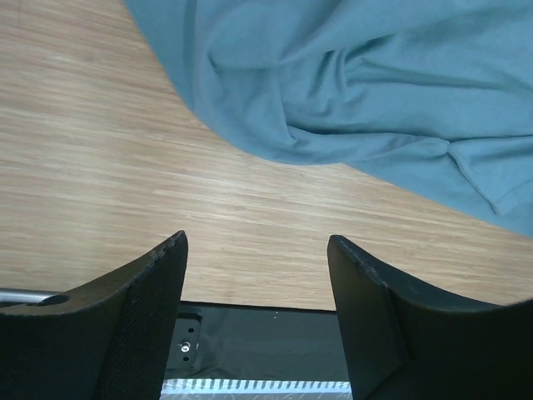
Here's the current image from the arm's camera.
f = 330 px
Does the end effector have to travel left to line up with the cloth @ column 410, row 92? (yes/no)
no

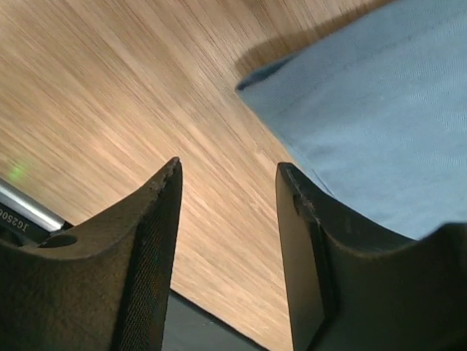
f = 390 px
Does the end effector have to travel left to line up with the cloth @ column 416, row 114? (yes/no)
no

